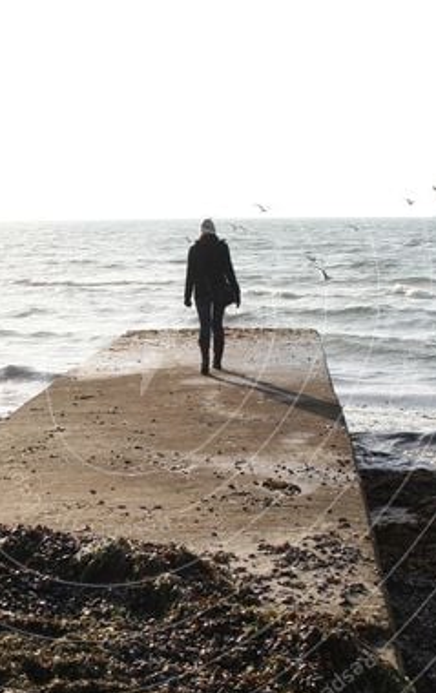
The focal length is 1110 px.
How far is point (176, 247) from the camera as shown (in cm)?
6777

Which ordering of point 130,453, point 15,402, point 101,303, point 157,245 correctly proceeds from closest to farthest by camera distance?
point 130,453 → point 15,402 → point 101,303 → point 157,245

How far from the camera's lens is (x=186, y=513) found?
25.4 ft

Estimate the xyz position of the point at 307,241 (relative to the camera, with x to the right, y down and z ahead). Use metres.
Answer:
(5.71, -6.71, 72.43)

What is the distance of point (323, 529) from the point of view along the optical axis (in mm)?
7307

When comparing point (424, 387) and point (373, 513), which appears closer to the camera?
point (373, 513)

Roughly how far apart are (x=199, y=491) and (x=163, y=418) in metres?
3.03

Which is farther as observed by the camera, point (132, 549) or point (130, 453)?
point (130, 453)

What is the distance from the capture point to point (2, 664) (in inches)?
203

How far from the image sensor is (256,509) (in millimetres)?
7823

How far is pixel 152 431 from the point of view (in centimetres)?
1065

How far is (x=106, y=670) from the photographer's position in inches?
204

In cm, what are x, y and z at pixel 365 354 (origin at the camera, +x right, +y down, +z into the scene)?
(328, 19, 2502)

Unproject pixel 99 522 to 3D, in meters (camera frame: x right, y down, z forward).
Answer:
(-0.80, 1.18, 7.42)

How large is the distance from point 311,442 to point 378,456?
4873 millimetres

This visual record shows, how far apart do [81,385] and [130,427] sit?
9.75 feet

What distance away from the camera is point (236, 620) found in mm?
5592

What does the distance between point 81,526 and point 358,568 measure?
191 cm

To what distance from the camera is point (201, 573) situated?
6163mm

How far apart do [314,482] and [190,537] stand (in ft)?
6.06

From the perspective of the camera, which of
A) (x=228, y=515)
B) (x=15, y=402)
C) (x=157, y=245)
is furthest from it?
(x=157, y=245)

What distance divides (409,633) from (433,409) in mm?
11189

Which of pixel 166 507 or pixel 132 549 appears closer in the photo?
pixel 132 549
